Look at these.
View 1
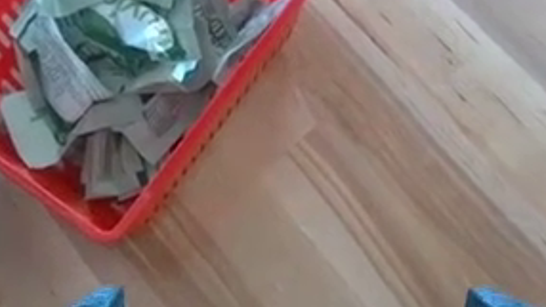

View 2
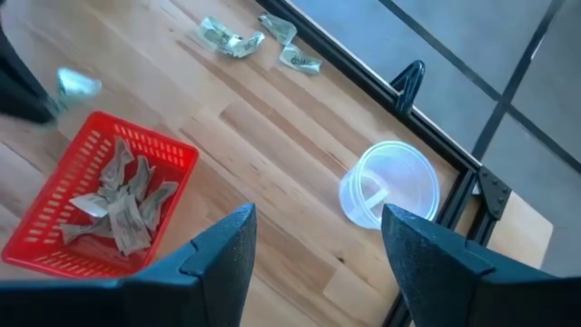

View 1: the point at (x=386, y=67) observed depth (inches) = 12.4
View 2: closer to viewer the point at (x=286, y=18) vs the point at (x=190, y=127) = point at (x=190, y=127)
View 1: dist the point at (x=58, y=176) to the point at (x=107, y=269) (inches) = 1.9
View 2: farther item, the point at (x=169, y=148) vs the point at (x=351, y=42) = point at (x=351, y=42)
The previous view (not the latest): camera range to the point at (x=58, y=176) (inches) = 11.1
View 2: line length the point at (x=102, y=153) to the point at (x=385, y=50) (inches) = 66.0
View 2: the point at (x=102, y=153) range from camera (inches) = 12.8
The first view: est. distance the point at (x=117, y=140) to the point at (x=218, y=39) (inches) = 2.6
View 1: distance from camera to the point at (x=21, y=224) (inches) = 11.4
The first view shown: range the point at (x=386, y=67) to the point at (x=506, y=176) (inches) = 3.1
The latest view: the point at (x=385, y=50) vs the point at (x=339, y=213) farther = point at (x=385, y=50)
